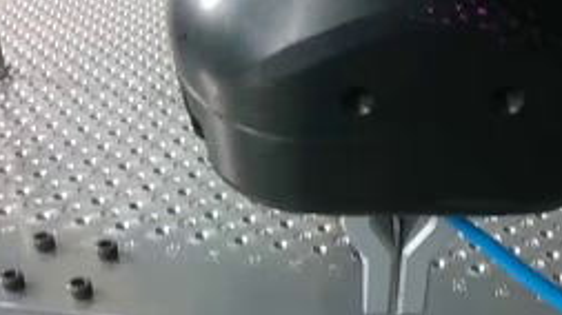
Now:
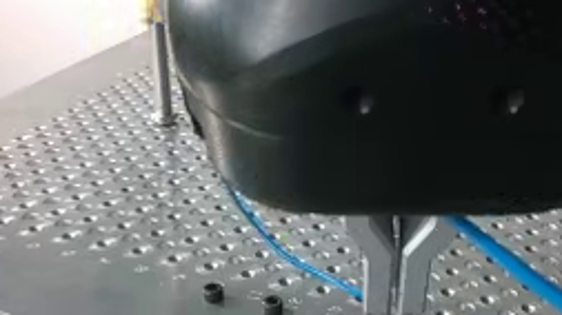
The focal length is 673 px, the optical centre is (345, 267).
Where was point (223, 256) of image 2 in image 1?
[56, 205]
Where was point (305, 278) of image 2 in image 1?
[144, 221]
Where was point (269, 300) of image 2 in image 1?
[103, 244]
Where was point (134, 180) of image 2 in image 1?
out of view
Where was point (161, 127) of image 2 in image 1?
out of view
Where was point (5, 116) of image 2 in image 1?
out of view
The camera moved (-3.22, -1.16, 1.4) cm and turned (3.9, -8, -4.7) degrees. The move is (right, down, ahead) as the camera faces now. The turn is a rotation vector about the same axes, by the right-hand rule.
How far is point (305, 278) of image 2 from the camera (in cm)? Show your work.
Same point in image 1: (144, 221)
Lens distortion: small
Without the rotation = (144, 221) rotated by (-3.9, 8, 4.7) degrees = (246, 256)
Parallax in x = 246 - 305 = -59 px
Pixels from centre = 246 - 345 = -99 px
Depth = (focal length * move right - pixels from centre * move ahead) / parallax = (673 * (-3.22) - (-99) * 1.4) / (-59) = (-2167.06 - (-138.6)) / (-59) = -2028.46 / (-59) = 34.4 cm
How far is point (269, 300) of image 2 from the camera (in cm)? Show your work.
Same point in image 1: (103, 244)
Lens distortion: small
Without the rotation = (103, 244) rotated by (-3.9, 8, 4.7) degrees = (205, 275)
Parallax in x = 205 - 269 = -64 px
Pixels from centre = 205 - 345 = -140 px
Depth = (focal length * move right - pixels from centre * move ahead) / parallax = (673 * (-3.22) - (-140) * 1.4) / (-64) = (-2167.06 - (-196)) / (-64) = -1971.06 / (-64) = 30.8 cm
